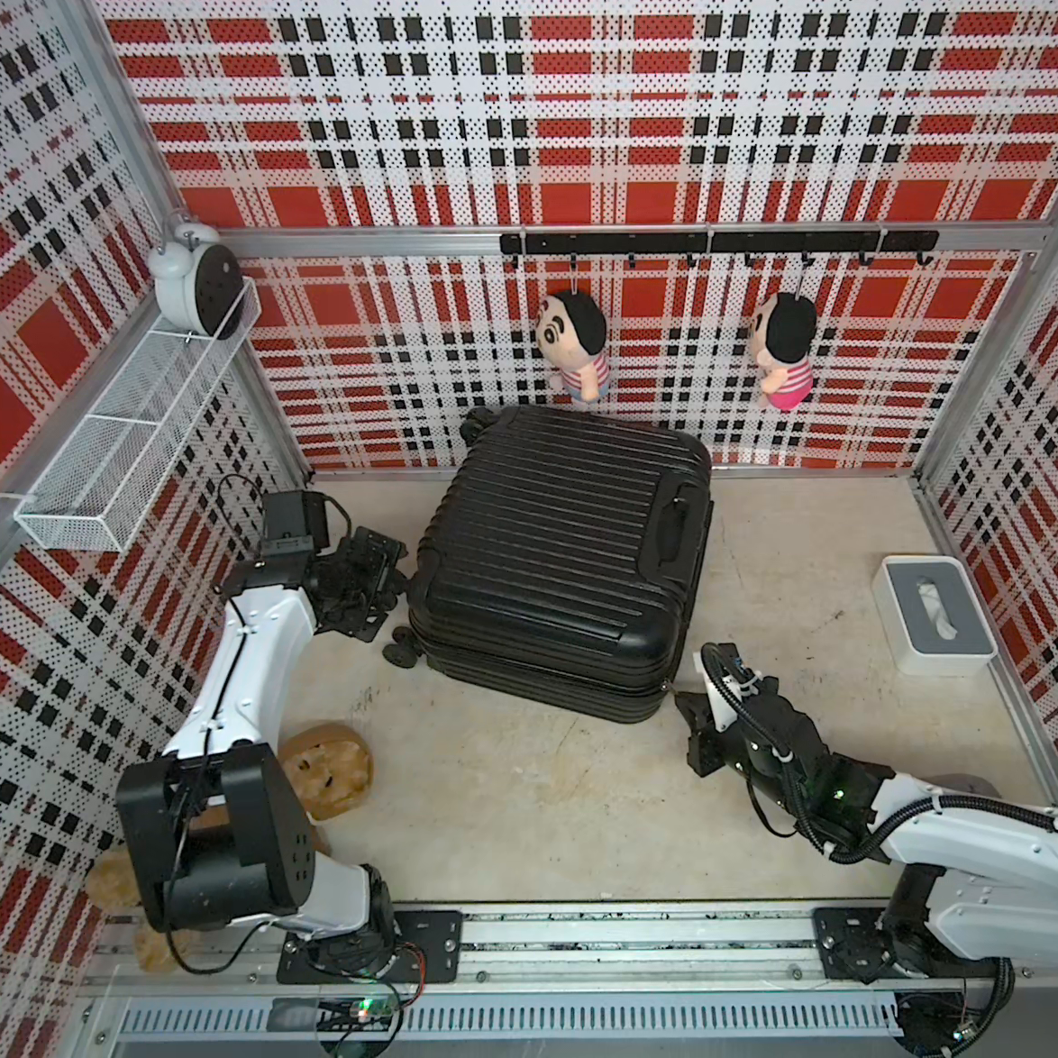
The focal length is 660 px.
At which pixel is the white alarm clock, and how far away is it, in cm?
(199, 280), 79.5 cm
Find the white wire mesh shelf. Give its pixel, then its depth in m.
(103, 484), 0.705 m
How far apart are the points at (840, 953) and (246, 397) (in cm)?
114.9
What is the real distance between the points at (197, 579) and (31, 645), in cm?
29.1
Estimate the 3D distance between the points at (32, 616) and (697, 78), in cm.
94.4
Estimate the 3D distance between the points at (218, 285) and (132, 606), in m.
0.42
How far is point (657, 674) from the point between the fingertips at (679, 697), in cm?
4.3
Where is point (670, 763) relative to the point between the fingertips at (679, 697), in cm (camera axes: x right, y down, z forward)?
-0.4, 10.2, 5.3
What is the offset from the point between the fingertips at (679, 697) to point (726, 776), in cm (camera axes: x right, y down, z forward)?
6.9, 11.5, 4.3
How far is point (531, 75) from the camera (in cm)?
77.6
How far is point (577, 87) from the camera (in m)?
0.79
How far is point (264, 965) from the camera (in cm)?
74.0
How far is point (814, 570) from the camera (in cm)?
109.8
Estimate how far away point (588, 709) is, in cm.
90.2
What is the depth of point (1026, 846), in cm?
48.8
